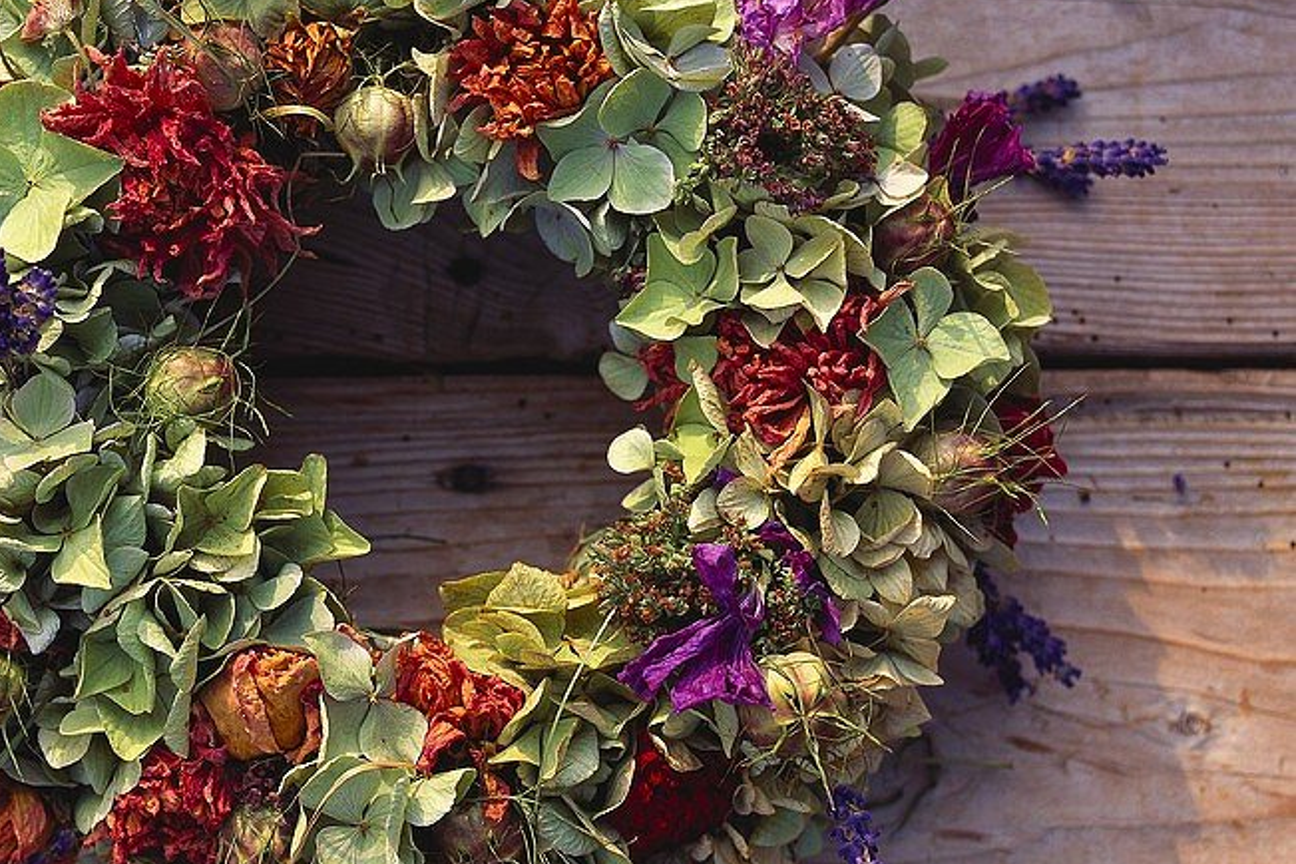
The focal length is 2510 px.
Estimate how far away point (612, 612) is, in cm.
56.6
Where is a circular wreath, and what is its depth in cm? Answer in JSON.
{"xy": [134, 425], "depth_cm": 56.9}
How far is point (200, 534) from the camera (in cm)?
56.8
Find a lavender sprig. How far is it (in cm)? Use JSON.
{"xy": [1095, 164], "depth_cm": 62.2}
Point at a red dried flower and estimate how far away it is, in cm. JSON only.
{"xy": [180, 180], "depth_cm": 55.6}
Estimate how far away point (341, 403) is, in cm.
66.0
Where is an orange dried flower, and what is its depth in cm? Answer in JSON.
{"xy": [528, 66], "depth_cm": 56.4}
